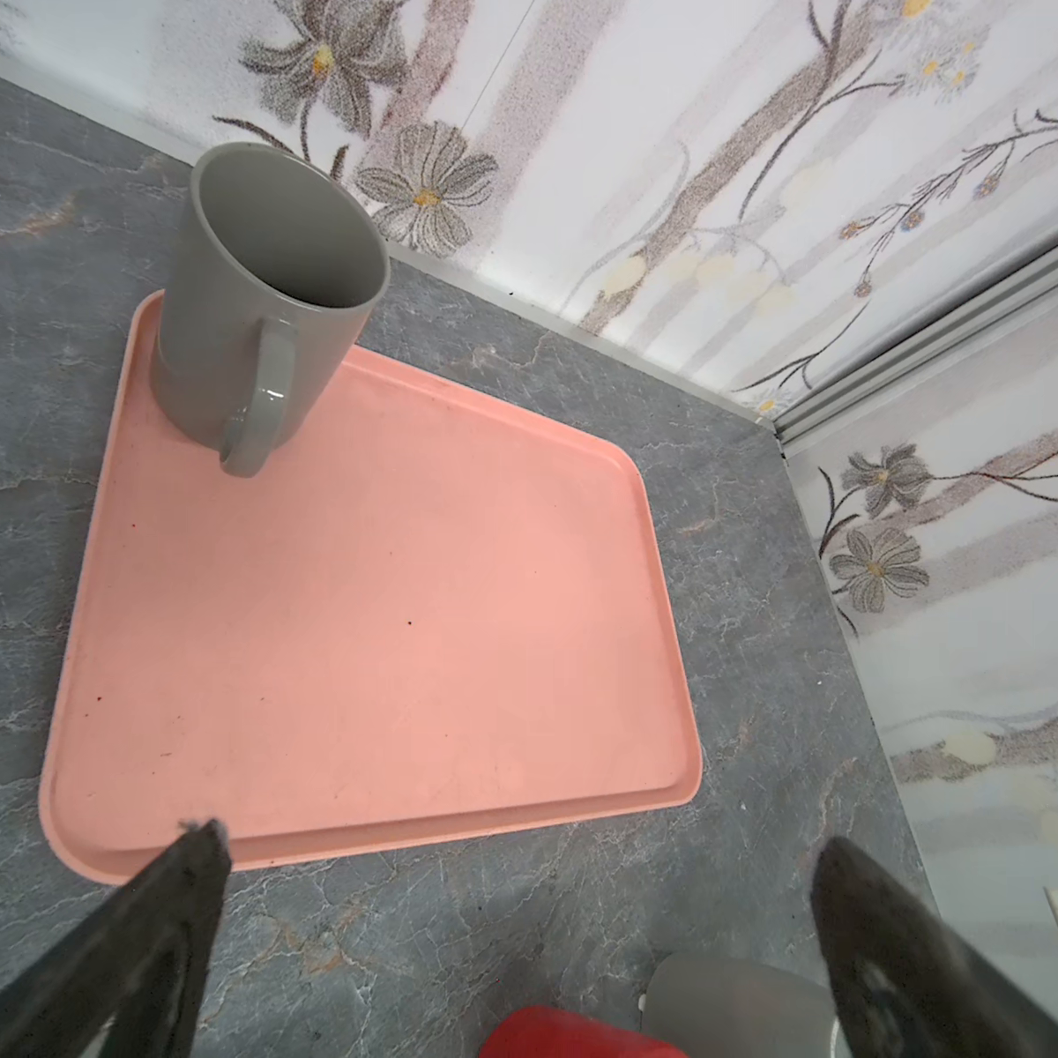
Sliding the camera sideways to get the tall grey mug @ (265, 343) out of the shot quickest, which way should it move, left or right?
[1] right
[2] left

[1]

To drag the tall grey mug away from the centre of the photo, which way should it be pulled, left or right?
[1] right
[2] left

[2]

